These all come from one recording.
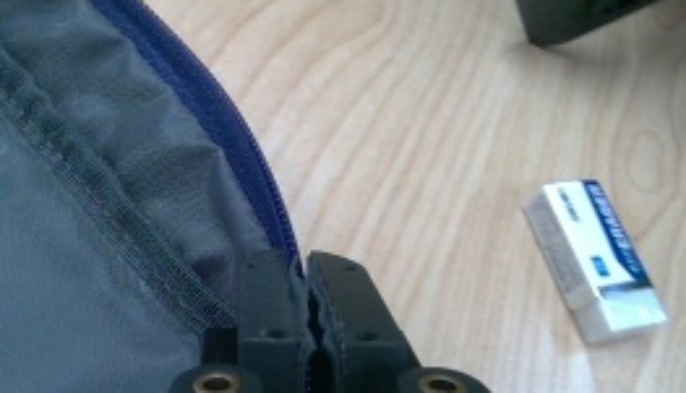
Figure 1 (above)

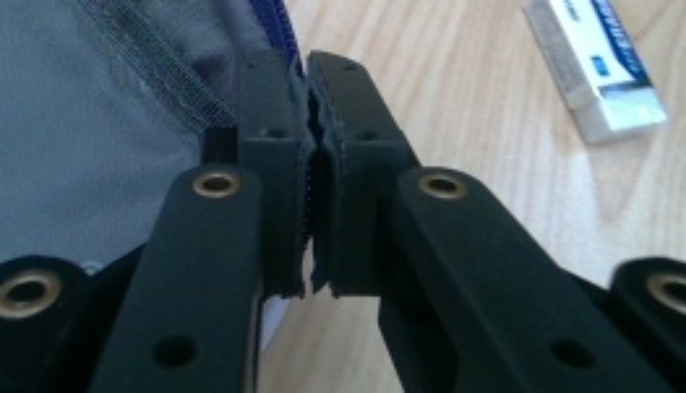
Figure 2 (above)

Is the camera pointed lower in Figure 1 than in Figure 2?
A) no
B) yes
A
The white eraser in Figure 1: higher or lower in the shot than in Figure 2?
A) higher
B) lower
B
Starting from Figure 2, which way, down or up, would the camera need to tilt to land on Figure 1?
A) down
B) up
B
